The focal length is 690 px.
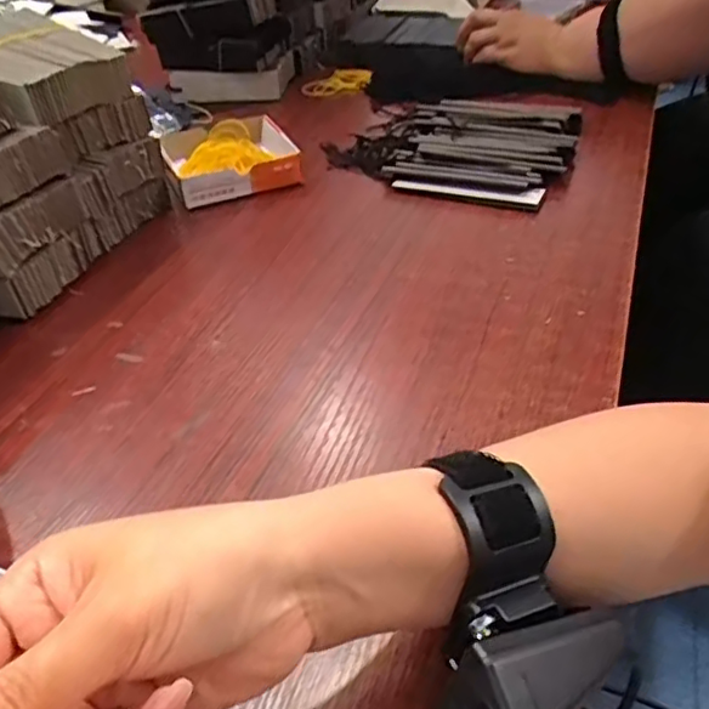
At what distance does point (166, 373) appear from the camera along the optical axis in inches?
16.77

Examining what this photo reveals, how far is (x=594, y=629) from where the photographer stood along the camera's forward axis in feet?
0.768

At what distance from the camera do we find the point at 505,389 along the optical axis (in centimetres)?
39.5

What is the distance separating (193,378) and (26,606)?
0.801 feet

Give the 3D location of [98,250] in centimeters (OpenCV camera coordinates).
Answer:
(-20.1, -8.2, 54.0)

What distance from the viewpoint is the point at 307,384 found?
409 millimetres

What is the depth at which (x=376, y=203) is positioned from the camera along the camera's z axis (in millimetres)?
606

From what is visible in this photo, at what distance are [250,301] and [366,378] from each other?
126 millimetres

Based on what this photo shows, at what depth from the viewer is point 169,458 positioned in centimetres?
37.2

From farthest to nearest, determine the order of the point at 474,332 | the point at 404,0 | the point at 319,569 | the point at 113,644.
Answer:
the point at 404,0 > the point at 474,332 > the point at 319,569 > the point at 113,644

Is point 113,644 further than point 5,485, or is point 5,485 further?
point 5,485

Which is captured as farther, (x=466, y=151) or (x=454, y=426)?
(x=466, y=151)

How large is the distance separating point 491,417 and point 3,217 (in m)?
0.332

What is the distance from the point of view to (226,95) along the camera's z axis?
2.738 feet

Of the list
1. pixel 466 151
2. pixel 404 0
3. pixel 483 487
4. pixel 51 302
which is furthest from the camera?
pixel 404 0

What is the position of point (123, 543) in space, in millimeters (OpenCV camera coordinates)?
(-64, 52, 189)

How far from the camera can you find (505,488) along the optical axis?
23.7 cm

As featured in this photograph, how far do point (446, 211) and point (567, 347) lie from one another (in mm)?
212

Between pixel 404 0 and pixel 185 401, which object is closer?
pixel 185 401

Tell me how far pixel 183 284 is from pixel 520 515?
1.159ft

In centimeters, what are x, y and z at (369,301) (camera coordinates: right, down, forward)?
(1.0, -3.6, 47.2)

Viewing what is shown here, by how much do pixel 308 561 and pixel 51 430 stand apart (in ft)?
0.818

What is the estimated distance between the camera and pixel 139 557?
0.602ft
